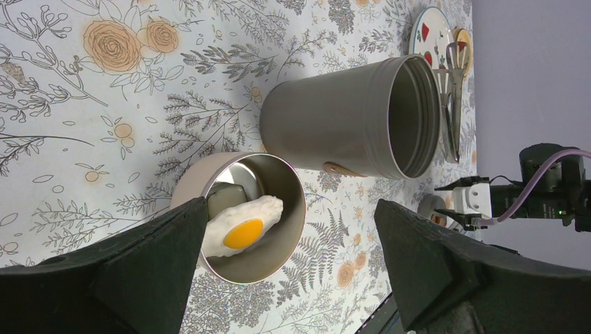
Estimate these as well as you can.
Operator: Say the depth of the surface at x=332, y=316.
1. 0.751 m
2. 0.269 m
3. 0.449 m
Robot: 3
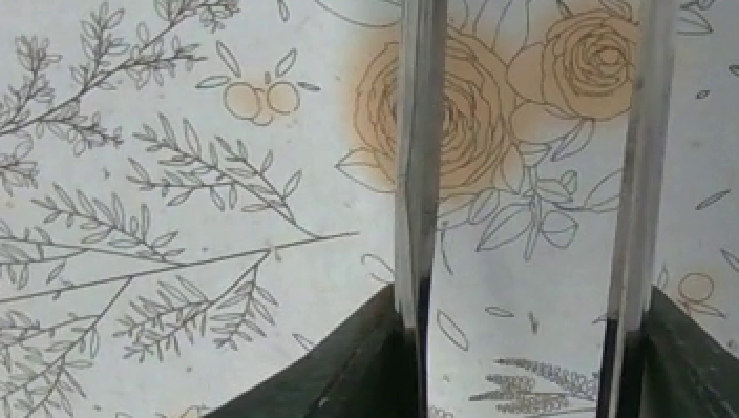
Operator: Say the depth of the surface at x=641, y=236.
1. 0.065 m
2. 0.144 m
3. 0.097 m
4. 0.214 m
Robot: 4
